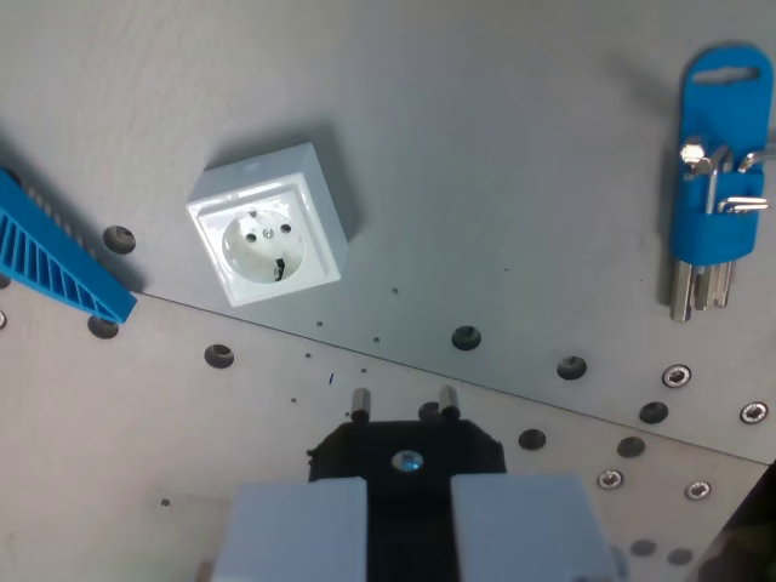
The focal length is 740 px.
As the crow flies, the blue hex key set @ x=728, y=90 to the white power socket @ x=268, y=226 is 0.241 meters.
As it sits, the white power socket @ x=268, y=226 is 0.051 meters tall.
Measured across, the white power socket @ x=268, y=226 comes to 0.070 meters.
